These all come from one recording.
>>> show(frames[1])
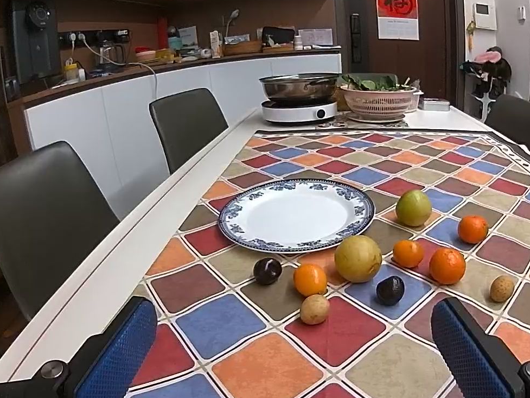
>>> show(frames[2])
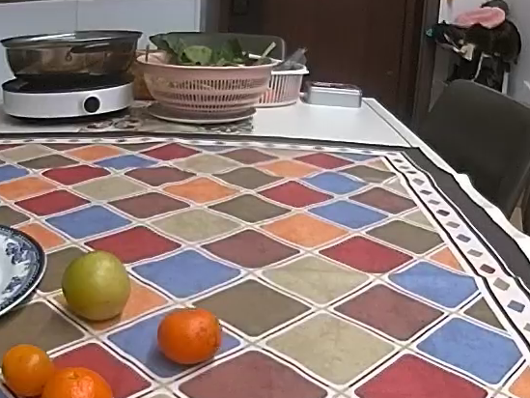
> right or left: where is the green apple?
left
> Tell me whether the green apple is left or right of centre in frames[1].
right
